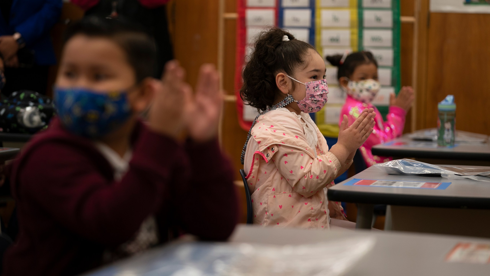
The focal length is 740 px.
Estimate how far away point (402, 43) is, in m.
3.210
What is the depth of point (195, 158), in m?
1.295
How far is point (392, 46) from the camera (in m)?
3.116
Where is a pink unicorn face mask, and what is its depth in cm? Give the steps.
Position in the image: (313, 95)
Edges: (306, 112), (320, 79)
Apparent span = sqrt((320 - 306)^2 + (112 - 79)^2) = 36 px
Actual span ≈ 9.6 cm
Distance = focal length * actual span / apparent span = 740 * 9.6 / 36 = 197.3 cm
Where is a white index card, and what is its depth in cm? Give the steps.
Position in the image: (335, 38)
Edges: (321, 37), (350, 38)
Apparent span = sqrt((350 - 321)^2 + (38 - 37)^2) = 29 px
Actual span ≈ 12.0 cm
Distance = focal length * actual span / apparent span = 740 * 12.0 / 29 = 306.2 cm
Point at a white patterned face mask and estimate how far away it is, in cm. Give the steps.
Position in the image: (363, 90)
Edges: (344, 89), (379, 89)
Apparent span = 379 - 344 = 35 px
Actual span ≈ 12.7 cm
Distance = focal length * actual span / apparent span = 740 * 12.7 / 35 = 268.5 cm
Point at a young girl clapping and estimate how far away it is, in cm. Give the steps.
Position in the image: (293, 135)
Edges: (281, 29), (303, 227)
Apparent span = sqrt((303 - 281)^2 + (227 - 29)^2) = 199 px
Actual span ≈ 49.6 cm
Distance = focal length * actual span / apparent span = 740 * 49.6 / 199 = 184.4 cm
